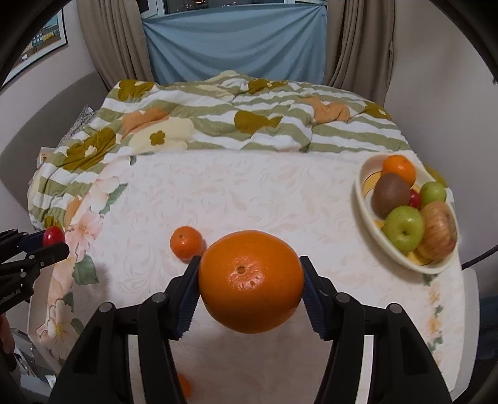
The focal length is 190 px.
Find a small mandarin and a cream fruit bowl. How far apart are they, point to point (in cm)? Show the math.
Small mandarin: at (186, 242), depth ≈ 18.2 cm
Cream fruit bowl: at (370, 230), depth ≈ 18.3 cm
Gap in the image plane ≈ 19.9 cm
Depth gap = 18.3 - 18.2 = 0.1 cm
Straight-line distance = √(gap in the image plane² + depth gap²) = √(19.9² + 0.1²) = 19.9 cm
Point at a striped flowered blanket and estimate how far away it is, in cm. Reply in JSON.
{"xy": [218, 118], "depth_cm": 65.5}
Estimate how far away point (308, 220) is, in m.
0.219
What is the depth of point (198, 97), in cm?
74.6
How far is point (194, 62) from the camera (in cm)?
106.7
